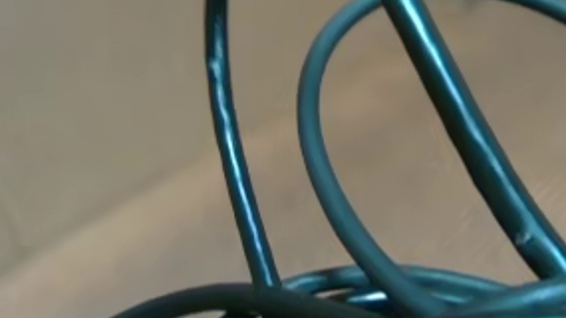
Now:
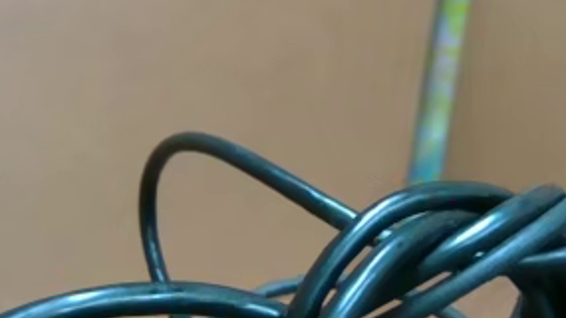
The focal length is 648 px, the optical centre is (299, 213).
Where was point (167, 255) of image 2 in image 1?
[244, 25]
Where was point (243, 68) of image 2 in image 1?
out of view
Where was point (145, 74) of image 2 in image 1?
out of view
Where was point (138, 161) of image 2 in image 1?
out of view
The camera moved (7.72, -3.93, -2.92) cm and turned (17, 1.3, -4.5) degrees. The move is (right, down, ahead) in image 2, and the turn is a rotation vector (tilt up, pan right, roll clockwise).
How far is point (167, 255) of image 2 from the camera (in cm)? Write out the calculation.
In image 1: (244, 25)
Lens distortion: small
With the camera's turn undone = (244, 25) rotated by (-17, -1.3, 4.5) degrees = (239, 218)
Parallax in x = 239 - 167 = 72 px
Pixels from centre = 239 - 299 = -60 px
Depth = (focal length × move right - pixels from centre × move ahead) / parallax = (648 × 7.72 - (-60) × (-2.92)) / 72 = (5002.56 - 175.2) / 72 = 4827.36 / 72 = 67.0 cm
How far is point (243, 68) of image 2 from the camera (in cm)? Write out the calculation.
In image 1: out of view, so can't triangulate
Depth ≈ 64.9 cm
